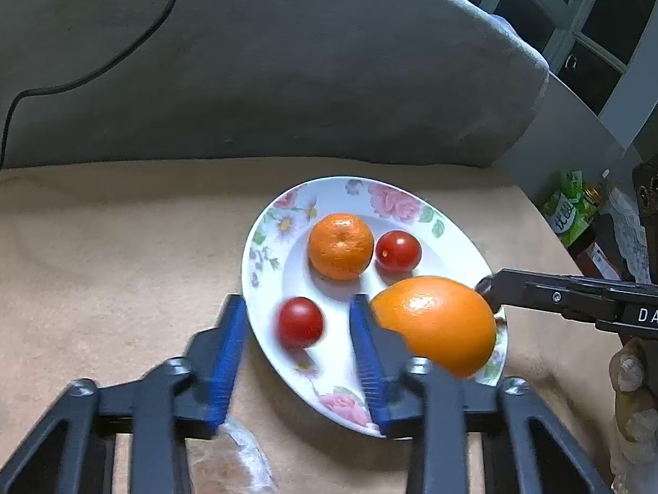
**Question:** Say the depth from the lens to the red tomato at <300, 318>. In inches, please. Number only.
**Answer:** 6

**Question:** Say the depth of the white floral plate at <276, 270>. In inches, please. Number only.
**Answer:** 7

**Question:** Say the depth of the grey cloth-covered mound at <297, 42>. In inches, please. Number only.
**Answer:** 8

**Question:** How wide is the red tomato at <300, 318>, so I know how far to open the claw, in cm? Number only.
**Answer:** 2

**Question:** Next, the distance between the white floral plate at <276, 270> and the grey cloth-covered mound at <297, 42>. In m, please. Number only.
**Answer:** 0.15

